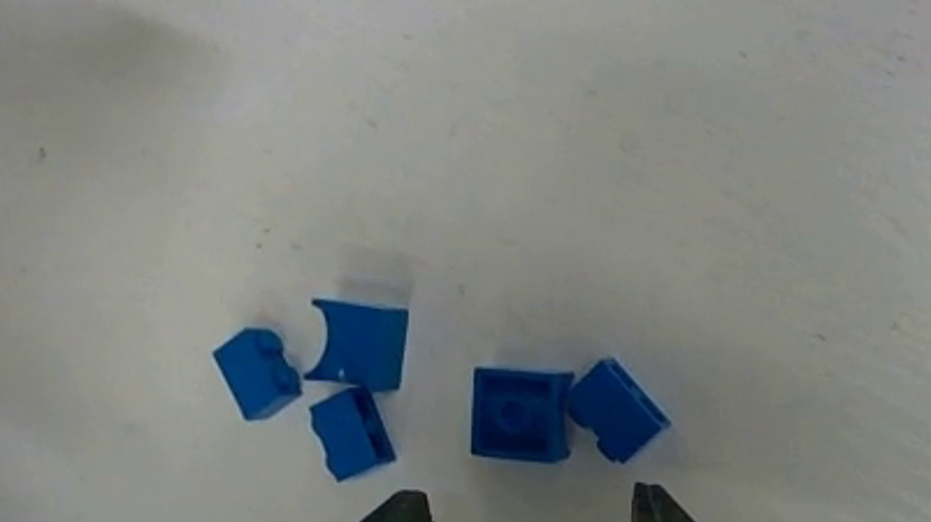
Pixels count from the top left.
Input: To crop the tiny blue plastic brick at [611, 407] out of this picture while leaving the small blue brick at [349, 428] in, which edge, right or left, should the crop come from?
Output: Right.
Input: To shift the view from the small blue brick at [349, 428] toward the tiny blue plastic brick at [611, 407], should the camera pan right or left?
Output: Right.
